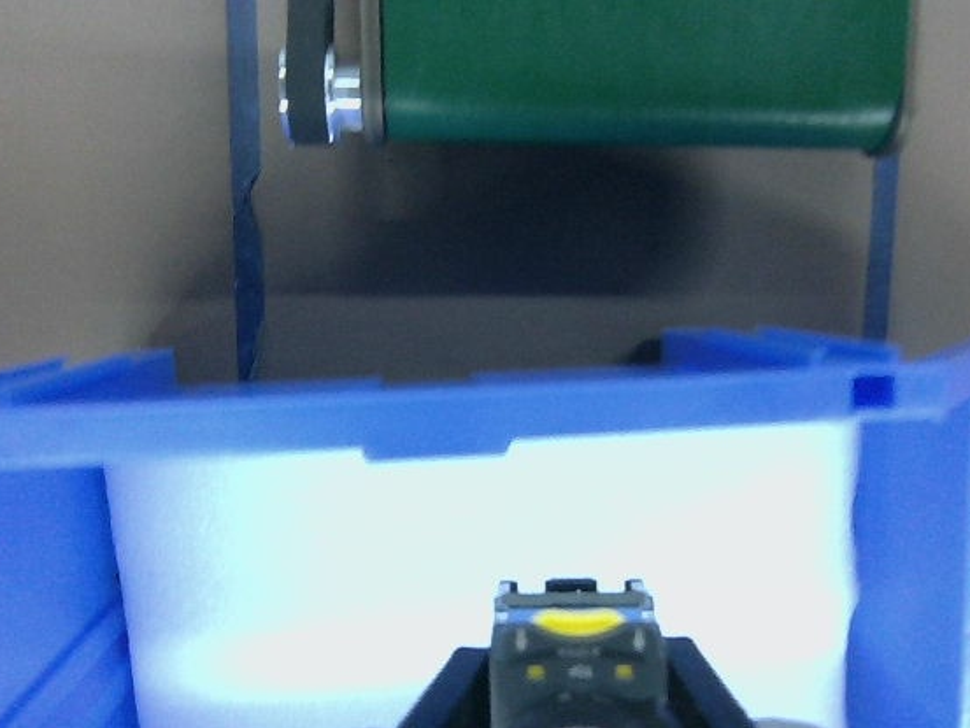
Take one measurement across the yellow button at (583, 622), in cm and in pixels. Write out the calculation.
Actual size ≈ 1.6 cm
Edge pixels: (534, 622), (621, 622)
Size in pixels = 621 - 534 = 87 px
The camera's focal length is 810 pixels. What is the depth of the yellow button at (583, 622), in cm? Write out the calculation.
Depth = focal length × actual size / size in pixels = 810 × 1.6 / 87 = 14.9 cm
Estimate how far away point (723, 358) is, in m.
0.24
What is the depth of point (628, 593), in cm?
15.6
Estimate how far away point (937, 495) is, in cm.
26.2
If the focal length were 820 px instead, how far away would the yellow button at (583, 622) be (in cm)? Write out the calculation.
Depth = focal length × actual size / size in pixels = 820 × 1.6 / 87 = 15.1 cm
